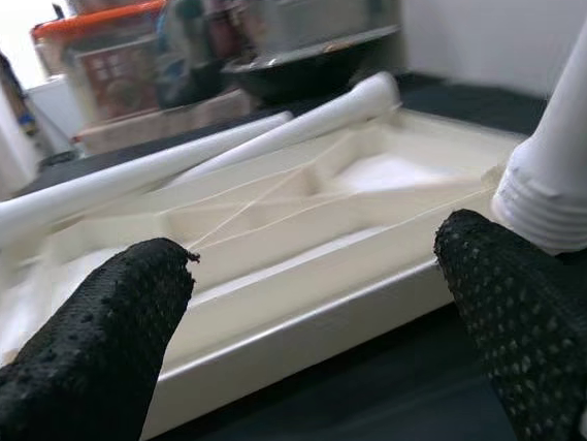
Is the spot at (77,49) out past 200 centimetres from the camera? no
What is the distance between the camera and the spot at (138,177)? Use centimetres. The camera is 42.6 centimetres from the spot at (138,177).
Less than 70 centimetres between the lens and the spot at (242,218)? yes
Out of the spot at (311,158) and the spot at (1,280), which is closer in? the spot at (1,280)
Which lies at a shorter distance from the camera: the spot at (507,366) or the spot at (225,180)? The spot at (507,366) is closer to the camera.
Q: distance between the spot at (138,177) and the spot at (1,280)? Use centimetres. About 15.1 centimetres, straight-line.
